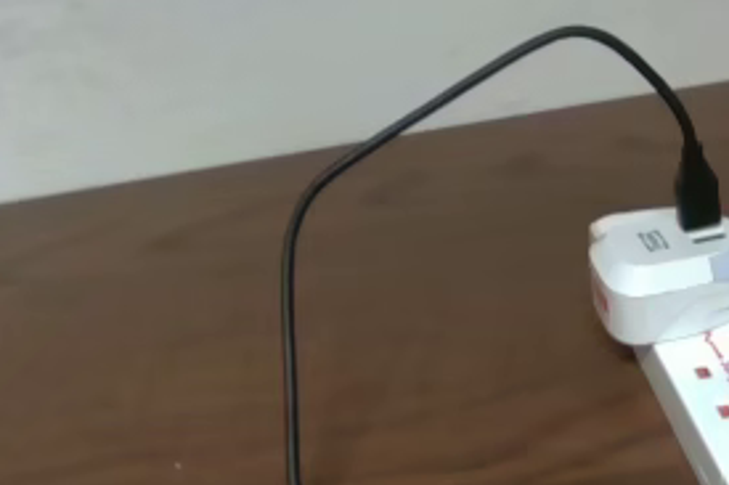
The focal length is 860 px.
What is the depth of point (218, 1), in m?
0.56
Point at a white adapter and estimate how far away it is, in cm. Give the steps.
Pixel: (674, 279)
Opposite edges: (674, 212), (689, 336)
Apparent size = √((689 - 674)² + (336 - 212)²) = 125 px
Actual size ≈ 5.0 cm
Depth = focal length × actual size / apparent size = 860 × 5.0 / 125 = 34.4 cm
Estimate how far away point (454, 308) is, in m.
0.42
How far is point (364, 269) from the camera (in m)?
0.47
